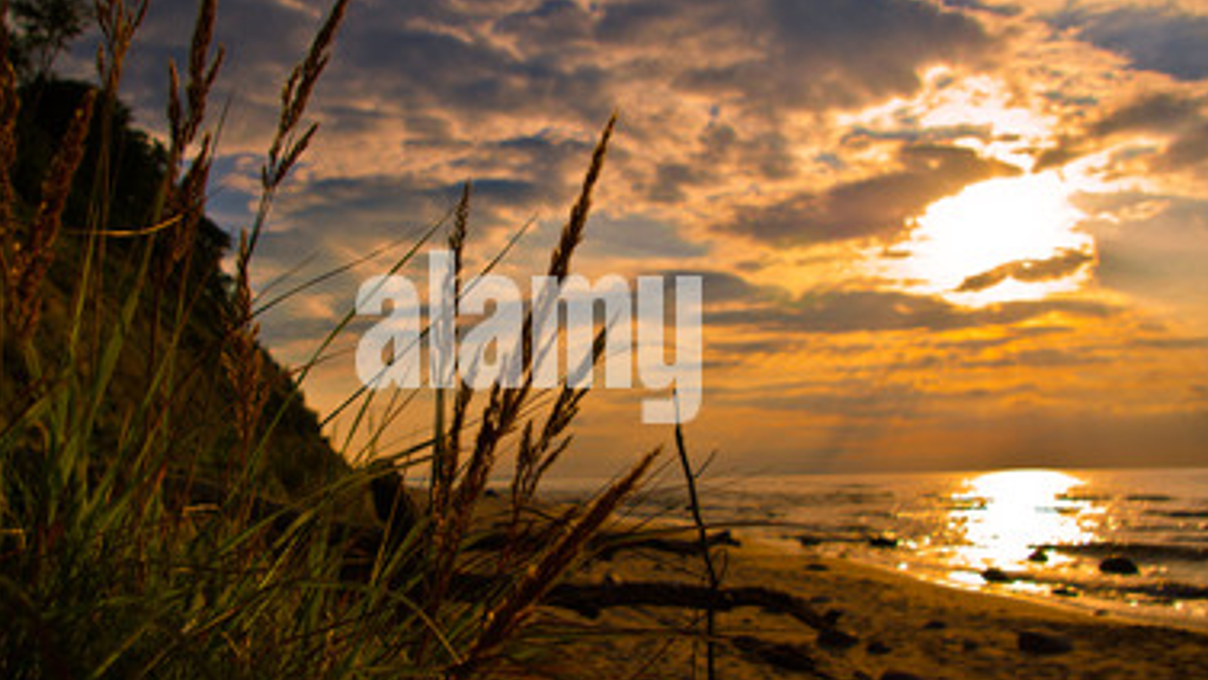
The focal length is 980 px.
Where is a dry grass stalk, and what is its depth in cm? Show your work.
Position in the image: (517, 396)
Edge pixels: (450, 543), (613, 120)
Apparent size = √((613 − 450)² + (543 − 120)²) = 453 px
Actual size ≈ 41.5 cm
Depth = focal length × actual size / apparent size = 980 × 41.5 / 453 = 89.8 cm
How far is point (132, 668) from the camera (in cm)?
96.6
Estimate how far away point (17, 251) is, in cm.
93.4
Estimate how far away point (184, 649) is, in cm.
99.5
